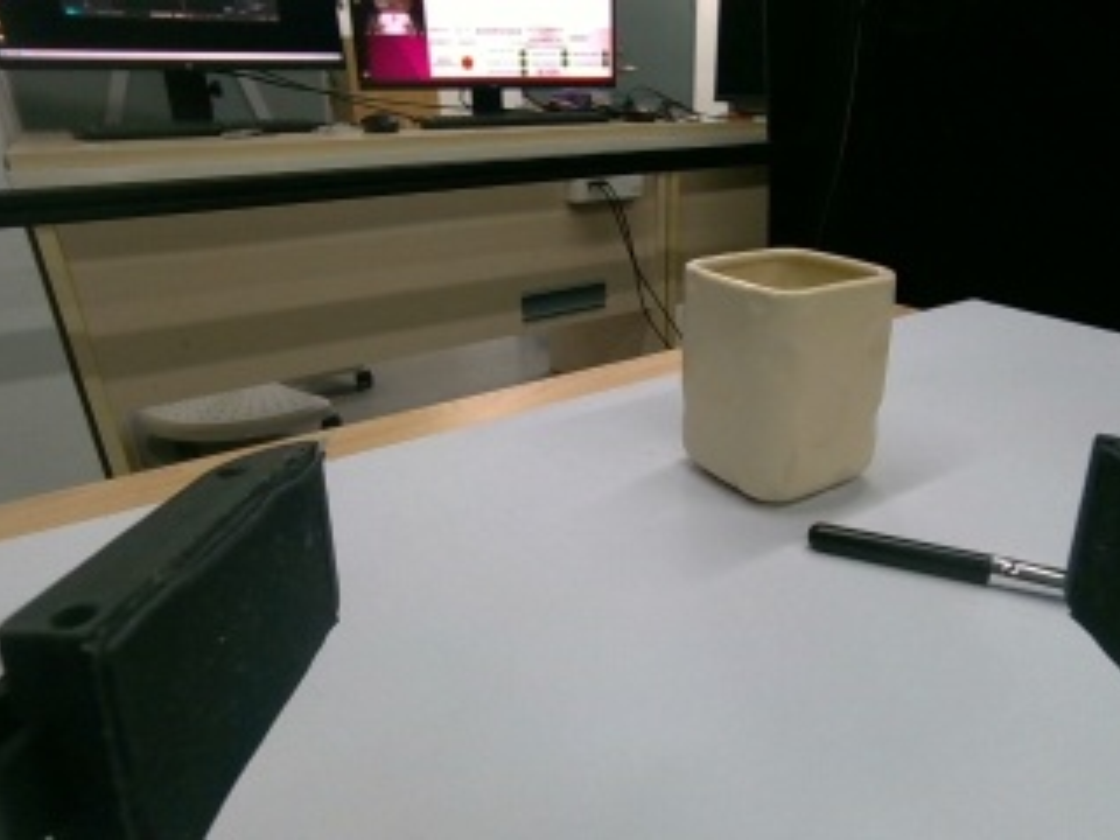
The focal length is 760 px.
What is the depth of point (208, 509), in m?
0.072
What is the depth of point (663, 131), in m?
1.482
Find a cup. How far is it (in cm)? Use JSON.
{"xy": [785, 306], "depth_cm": 32.3}
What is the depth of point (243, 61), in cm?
152.0
